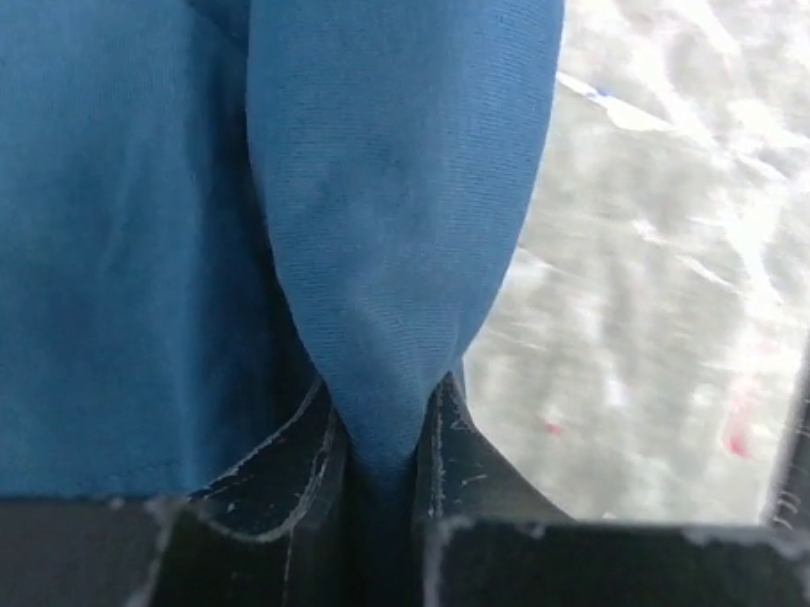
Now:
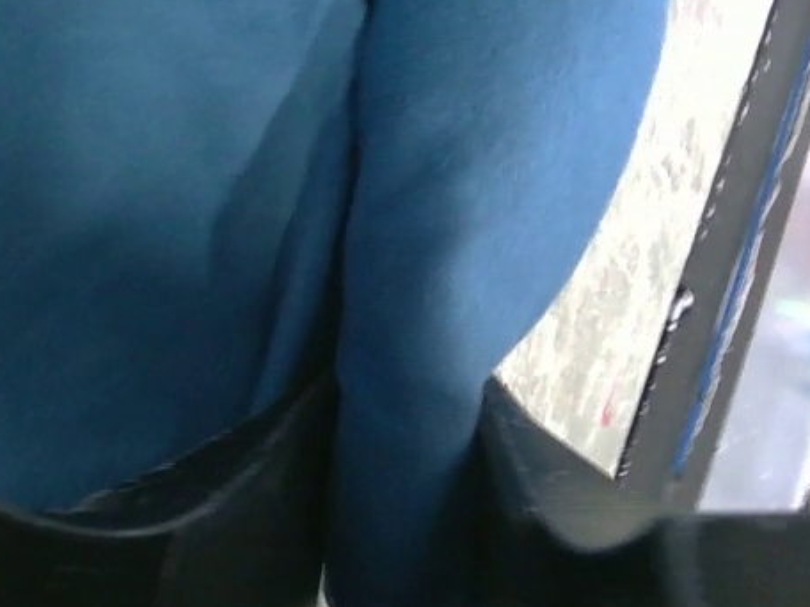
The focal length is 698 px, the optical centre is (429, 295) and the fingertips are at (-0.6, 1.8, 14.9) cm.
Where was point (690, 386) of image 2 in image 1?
out of view
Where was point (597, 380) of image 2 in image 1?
[707, 405]
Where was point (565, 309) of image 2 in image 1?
[626, 340]
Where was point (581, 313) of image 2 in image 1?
[655, 339]
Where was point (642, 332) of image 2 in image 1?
[773, 345]
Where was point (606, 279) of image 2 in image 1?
[688, 297]
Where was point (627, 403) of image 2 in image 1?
[769, 425]
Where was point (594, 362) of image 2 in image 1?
[694, 388]
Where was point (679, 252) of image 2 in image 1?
out of view
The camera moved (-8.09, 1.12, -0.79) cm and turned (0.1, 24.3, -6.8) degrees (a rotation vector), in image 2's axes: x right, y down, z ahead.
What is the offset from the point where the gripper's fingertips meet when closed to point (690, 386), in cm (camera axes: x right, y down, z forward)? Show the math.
In image 1: out of view, so can't triangulate
Depth ≈ 34.6 cm
Right of the camera = (x − centre x) × depth / focal length = (690 − 429) × 34.6 / 698 = 12.9 cm
Down from the camera = (y − centre y) × depth / focal length = (386 − 295) × 34.6 / 698 = 4.5 cm
Offset = (right, down, depth) − fingertips = (12.9, 4.5, 34.6) − (-0.6, 1.8, 14.9) = (13.5, 2.7, 19.7) cm
Is that point where the fingertips would close? no
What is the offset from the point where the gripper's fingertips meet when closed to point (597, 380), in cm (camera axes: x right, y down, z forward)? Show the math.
In image 1: (707, 405)
Lens distortion: small
Corrected for the turn = (707, 405) rotated by (-0.1, -24.3, 6.8) degrees = (384, 412)
Parallax in x = 384 − 597 = -213 px
Pixels from centre = 384 − 429 = -45 px
Depth = (focal length × move right − pixels from centre × move ahead) / parallax = (698 × (-8.09) − (-45) × (-0.79)) / (-213) = (-5646.82 − 35.55) / (-213) = -5682.37 / (-213) = 26.7 cm
Right of the camera = (x − centre x) × depth / focal length = (597 − 429) × 26.7 / 698 = 6.4 cm
Down from the camera = (y − centre y) × depth / focal length = (380 − 295) × 26.7 / 698 = 3.3 cm
Offset = (right, down, depth) − fingertips = (6.4, 3.3, 26.7) − (-0.6, 1.8, 14.9) = (7.0, 1.5, 11.8) cm
Is that point where the fingertips would close? no
